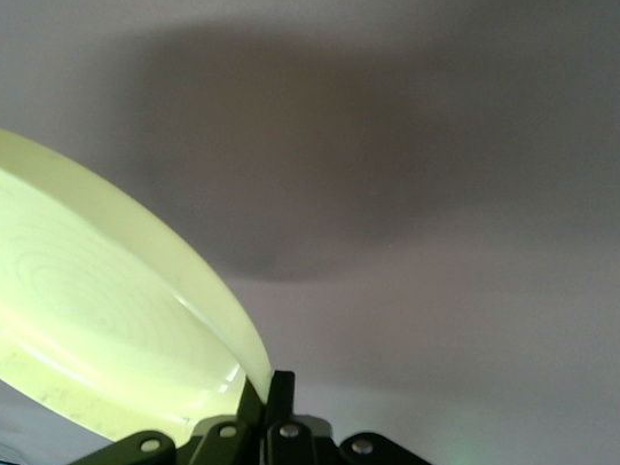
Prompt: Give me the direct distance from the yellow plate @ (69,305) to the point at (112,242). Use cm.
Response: 10.8 centimetres

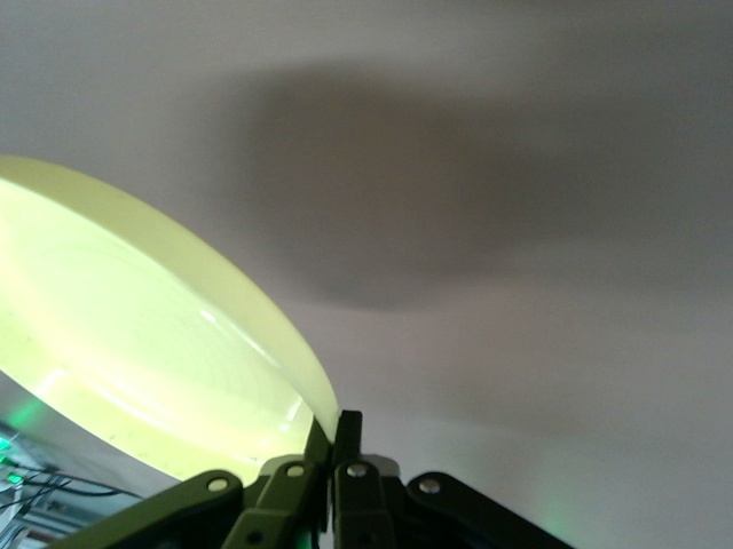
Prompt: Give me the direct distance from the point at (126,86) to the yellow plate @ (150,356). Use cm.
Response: 20.8 centimetres

